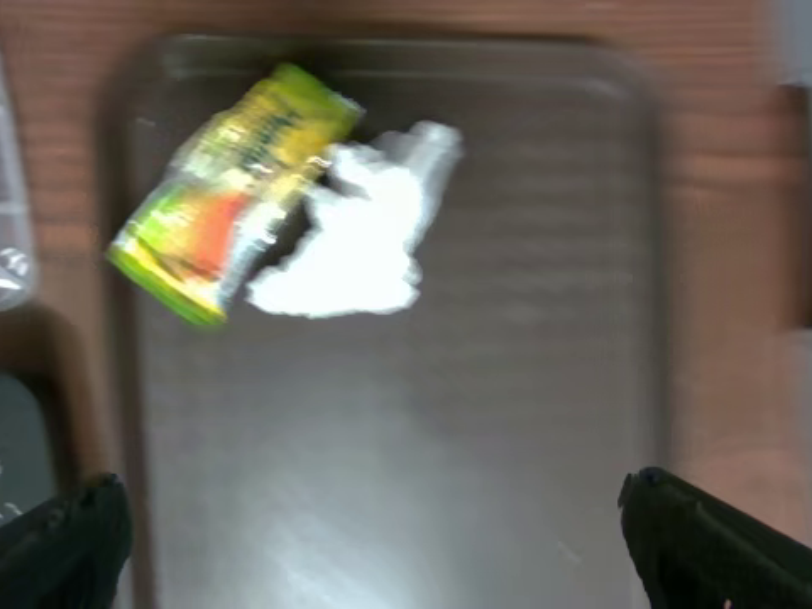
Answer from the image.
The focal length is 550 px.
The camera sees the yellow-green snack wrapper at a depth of 10 inches.
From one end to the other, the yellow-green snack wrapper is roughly 5 inches.
